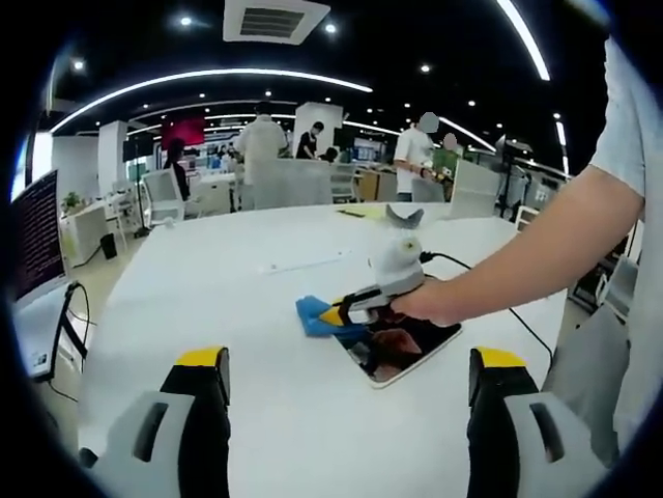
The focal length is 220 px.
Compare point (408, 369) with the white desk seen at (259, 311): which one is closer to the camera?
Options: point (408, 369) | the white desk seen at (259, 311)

point (408, 369)

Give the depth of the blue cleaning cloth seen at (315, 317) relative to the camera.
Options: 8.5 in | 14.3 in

14.3 in

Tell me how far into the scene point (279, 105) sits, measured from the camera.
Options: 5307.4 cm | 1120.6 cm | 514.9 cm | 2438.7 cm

514.9 cm

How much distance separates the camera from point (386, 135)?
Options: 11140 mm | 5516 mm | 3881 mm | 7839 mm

5516 mm

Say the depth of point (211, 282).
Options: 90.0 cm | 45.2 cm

45.2 cm

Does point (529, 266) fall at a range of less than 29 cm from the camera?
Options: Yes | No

Yes

